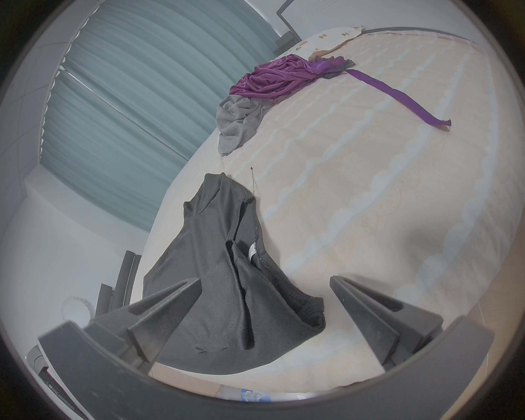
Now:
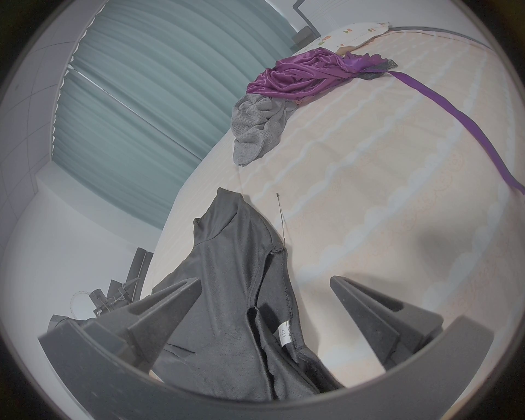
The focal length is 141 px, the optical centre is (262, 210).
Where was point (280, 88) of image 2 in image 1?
[257, 89]
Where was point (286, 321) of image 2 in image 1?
[254, 243]
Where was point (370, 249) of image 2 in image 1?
[310, 183]
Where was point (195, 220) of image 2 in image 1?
[185, 203]
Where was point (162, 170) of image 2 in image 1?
[149, 171]
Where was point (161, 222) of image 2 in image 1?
[149, 224]
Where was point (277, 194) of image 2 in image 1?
[251, 167]
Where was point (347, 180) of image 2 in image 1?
[298, 148]
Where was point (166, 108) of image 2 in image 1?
[154, 109]
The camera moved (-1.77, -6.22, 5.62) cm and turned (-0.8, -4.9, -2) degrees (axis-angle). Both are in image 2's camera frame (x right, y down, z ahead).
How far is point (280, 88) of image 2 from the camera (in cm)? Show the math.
In image 1: (257, 89)
Lens distortion: too large to triangulate
Depth: about 28.0 cm
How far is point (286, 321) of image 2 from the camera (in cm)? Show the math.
In image 1: (254, 243)
Lens distortion: too large to triangulate
Depth: about 10.3 cm
